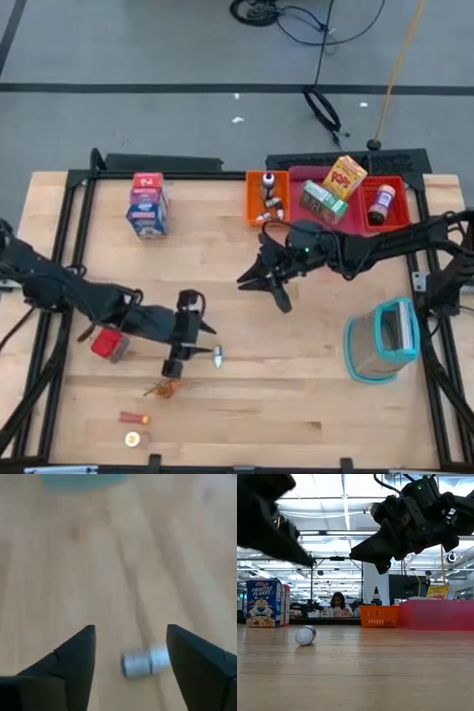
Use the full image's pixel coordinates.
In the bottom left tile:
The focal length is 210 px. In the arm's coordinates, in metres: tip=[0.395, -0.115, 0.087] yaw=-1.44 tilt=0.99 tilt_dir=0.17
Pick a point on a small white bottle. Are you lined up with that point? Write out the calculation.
Small white bottle: pixel (145, 662)
Where the gripper would land if lowered straight down: (128, 678)
Error right in the picture ≈ 0.014 m
Error up in the picture ≈ 0.010 m
Picture right, in the arm's axes = (cos(yaw), sin(yaw)) = (cos(-1.44), sin(-1.44)) = (0.130, -0.991)
Picture up, in the arm's axes = (-sin(yaw), cos(yaw)) = (0.991, 0.130)
Move = error right × picture right + error up × picture up = 0.014 × (0.130, -0.991) + 0.010 × (0.991, 0.130) = (0.012, -0.013) m
New position = tip + move = (0.395, -0.115) + (0.012, -0.013) = (0.407, -0.128) m
Length of the move = √(0.012² + (-0.013)²) = 0.018 m
Lined up (within 0.02 m)? 0.018 < 0.02, so yes
